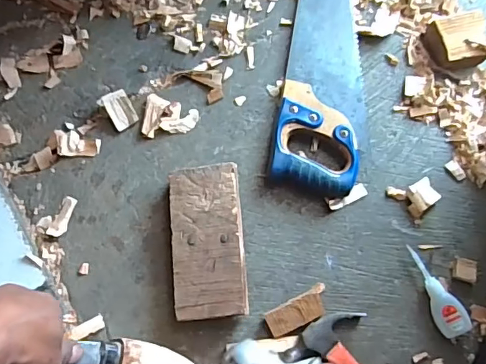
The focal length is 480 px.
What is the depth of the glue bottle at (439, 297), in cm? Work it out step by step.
Edges: (408, 244), (455, 338)
Physical span ≈ 12.0 cm
Span in the image = √((455 - 408)² + (338 - 244)²) = 105 px
Depth = focal length × physical span / span in the image = 480 × 12.0 / 105 = 54.9 cm
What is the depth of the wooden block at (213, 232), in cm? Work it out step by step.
Edges: (200, 166), (212, 319)
Physical span ≈ 17.8 cm
Span in the image = √((212 - 200)² + (319 - 166)²) = 153 px
Depth = focal length × physical span / span in the image = 480 × 17.8 / 153 = 55.8 cm
